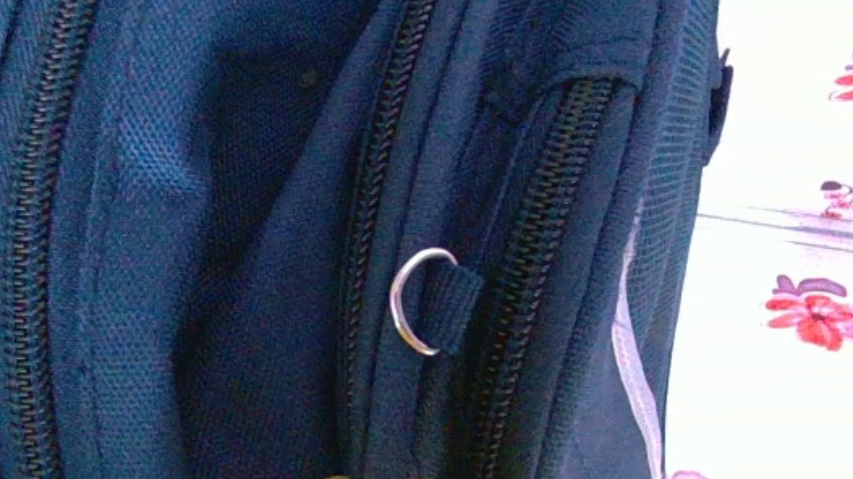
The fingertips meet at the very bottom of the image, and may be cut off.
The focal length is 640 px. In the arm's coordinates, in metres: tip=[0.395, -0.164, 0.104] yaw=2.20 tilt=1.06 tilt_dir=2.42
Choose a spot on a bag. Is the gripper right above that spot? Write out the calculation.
Bag: pixel (225, 105)
Spot straight below the gripper: (327, 456)
Error right in the image ≈ 0.008 m (measured parallel to the ground, though from here the point appears left of the landing spot)
Error up in the image ≈ 0.052 m
Image right, in the arm's axes = (cos(yaw), sin(yaw)) = (cos(2.20), sin(2.20)) = (-0.589, 0.808)
Image up, in the arm's axes = (-sin(yaw), cos(yaw)) = (-0.808, -0.589)
Move = error right · image right + error up · image up = 0.008 · (-0.589, 0.808) + 0.052 · (-0.808, -0.589) = (-0.047, -0.024) m
Goal = tip + move = (0.395, -0.164) + (-0.047, -0.024) = (0.348, -0.188) m
Length of the move = √((-0.047)² + (-0.024)²) = 0.053 m
Lined up (within 0.02 m)? 0.053 ≥ 0.02, so no
